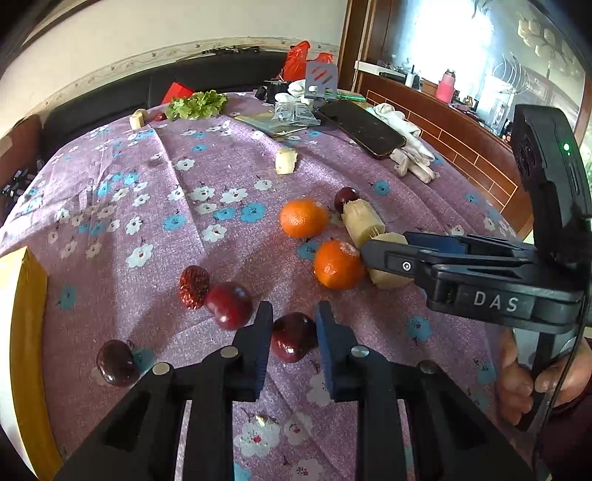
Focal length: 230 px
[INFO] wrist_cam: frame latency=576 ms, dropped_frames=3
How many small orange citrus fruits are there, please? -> Two
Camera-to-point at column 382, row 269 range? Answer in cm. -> 13.2
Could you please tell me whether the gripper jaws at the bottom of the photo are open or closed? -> Slightly open
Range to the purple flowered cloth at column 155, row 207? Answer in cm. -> 18.9
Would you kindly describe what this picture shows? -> A black gripper reaches over a purple floral cloth scattered with dark red fruits, small orange citrus fruits, pale chunks and some leafy greens, while a hand holds another black gripper marked DAS on the right.
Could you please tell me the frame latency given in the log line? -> 576 ms
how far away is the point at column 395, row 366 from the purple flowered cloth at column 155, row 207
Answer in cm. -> 22.5
